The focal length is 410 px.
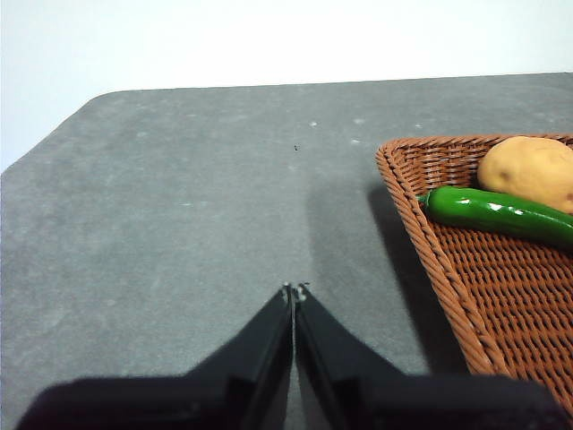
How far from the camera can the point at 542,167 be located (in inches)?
12.40

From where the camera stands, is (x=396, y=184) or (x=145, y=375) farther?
(x=396, y=184)

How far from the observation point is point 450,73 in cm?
74.1

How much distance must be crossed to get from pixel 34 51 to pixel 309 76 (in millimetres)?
467

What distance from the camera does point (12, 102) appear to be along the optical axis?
2.375ft

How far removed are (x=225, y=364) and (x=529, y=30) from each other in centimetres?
83.0

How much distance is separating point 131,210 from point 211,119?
24.7 cm

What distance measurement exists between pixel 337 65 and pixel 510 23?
0.302 m

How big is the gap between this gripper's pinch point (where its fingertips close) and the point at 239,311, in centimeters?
17.3

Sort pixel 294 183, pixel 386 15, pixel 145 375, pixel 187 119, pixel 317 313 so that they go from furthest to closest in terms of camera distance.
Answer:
1. pixel 386 15
2. pixel 187 119
3. pixel 294 183
4. pixel 145 375
5. pixel 317 313

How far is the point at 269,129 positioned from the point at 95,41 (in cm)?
36.5

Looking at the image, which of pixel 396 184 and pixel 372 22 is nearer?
pixel 396 184

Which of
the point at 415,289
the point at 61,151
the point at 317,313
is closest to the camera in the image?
the point at 317,313

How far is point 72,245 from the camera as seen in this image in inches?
13.99

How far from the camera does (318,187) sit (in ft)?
1.394

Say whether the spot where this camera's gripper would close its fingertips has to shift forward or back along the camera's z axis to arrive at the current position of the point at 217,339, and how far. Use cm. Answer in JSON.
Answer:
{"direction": "forward", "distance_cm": 14.4}

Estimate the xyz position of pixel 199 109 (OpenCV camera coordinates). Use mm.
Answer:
(-147, -166, 638)

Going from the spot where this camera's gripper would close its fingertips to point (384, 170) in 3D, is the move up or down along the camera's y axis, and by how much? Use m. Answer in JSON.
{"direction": "up", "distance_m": 0.065}

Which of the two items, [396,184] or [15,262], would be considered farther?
[15,262]

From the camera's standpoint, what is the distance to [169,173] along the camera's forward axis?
461 millimetres

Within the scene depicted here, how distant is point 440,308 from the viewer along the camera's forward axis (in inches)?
11.09

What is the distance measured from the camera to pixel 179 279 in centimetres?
31.6

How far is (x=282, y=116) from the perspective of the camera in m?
0.598

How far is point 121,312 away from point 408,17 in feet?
2.118

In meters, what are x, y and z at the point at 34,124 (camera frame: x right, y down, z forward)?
(-0.474, -0.166, 0.748)

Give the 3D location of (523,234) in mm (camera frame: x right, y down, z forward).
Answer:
(178, 14, 317)

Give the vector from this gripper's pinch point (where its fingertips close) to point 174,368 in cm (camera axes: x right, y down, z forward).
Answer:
(-7.4, 6.4, 12.6)
